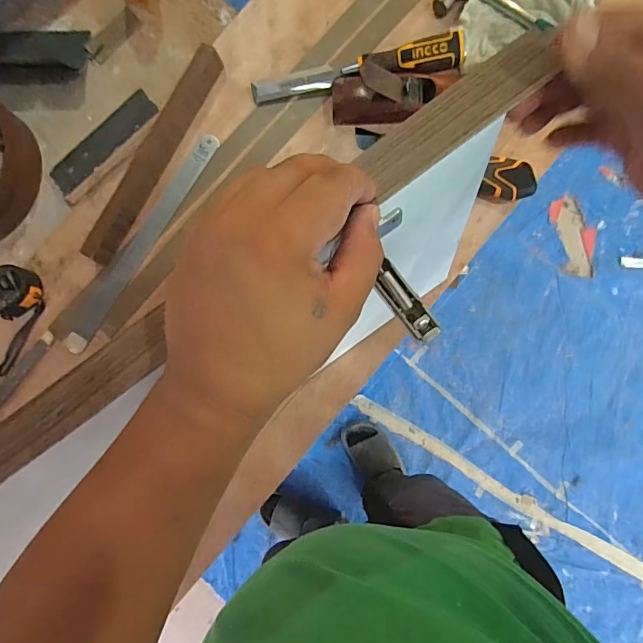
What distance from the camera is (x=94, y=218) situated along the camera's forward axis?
23.96 inches

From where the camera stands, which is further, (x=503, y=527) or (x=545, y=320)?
(x=545, y=320)

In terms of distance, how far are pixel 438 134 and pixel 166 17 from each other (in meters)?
0.60

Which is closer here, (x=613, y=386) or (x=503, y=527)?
(x=503, y=527)

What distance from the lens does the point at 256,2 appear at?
2.044 feet

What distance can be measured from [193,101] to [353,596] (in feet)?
1.96

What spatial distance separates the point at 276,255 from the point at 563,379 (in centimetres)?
126.0

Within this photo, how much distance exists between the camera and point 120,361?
24.7 cm

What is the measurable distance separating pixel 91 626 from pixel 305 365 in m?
0.15

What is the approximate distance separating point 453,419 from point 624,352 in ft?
1.59

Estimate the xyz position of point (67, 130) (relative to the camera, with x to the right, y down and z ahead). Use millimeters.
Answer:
(-361, -271, 645)

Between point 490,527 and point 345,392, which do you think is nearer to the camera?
point 490,527

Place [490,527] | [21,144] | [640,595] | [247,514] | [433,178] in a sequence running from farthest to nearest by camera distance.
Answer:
[640,595]
[21,144]
[247,514]
[490,527]
[433,178]

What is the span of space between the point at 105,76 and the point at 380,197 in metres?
0.60

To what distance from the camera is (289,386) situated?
0.21m

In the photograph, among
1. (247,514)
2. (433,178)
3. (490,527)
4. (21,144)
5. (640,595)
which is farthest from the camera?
(640,595)

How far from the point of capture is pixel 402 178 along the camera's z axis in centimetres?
24.2

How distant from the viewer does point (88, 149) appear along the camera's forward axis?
614 millimetres

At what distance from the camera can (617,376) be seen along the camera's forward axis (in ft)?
3.96

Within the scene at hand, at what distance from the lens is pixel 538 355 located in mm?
1245

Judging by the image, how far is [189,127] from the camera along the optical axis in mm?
608

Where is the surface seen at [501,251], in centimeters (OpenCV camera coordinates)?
(51.3, -19.9, 129.3)

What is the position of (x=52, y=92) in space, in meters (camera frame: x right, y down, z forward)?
(-0.386, -0.328, 0.654)
